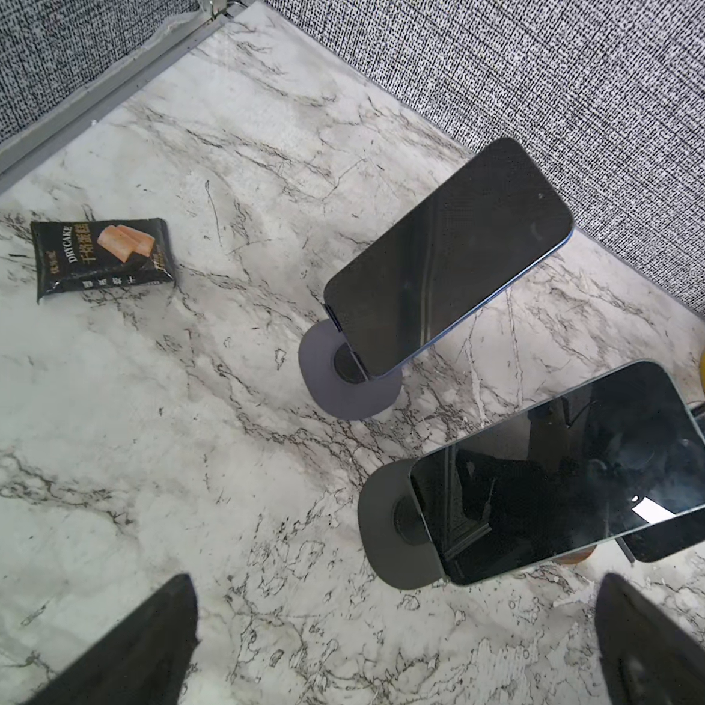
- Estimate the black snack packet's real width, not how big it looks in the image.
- 4 cm
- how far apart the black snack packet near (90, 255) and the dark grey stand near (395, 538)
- 26 cm
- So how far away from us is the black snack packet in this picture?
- 25 cm
